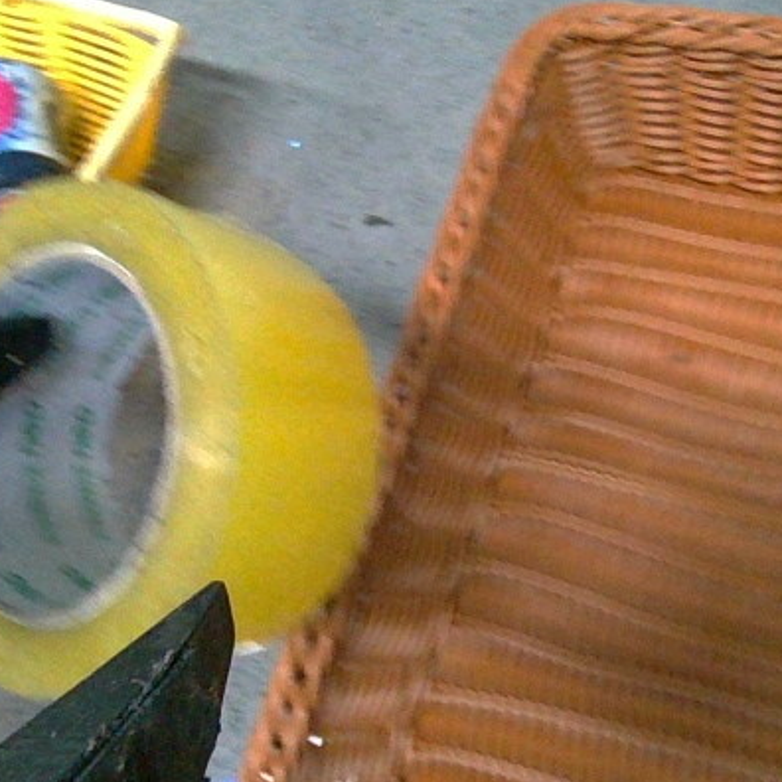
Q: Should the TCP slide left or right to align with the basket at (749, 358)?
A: right
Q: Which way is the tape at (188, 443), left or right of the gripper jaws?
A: left
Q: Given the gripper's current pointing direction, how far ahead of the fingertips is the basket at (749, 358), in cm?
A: 20.6 cm
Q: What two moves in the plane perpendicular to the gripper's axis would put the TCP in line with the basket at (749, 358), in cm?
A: right 9.8 cm / down 6.1 cm
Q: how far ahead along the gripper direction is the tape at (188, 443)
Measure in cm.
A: 6.0 cm
